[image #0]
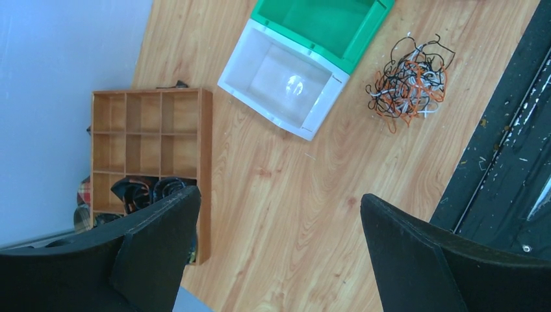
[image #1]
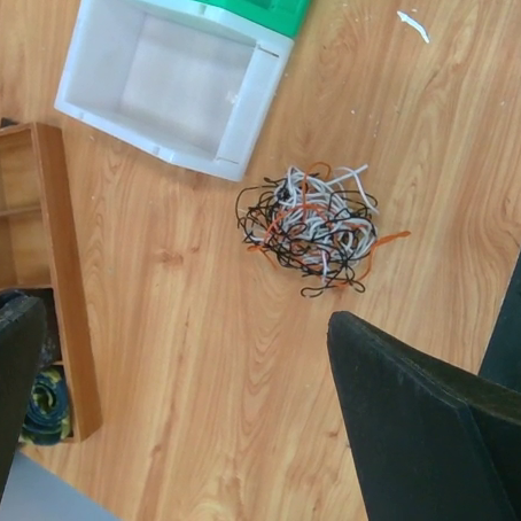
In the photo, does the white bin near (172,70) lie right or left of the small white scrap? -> Left.
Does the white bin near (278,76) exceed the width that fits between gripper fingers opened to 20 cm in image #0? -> No.
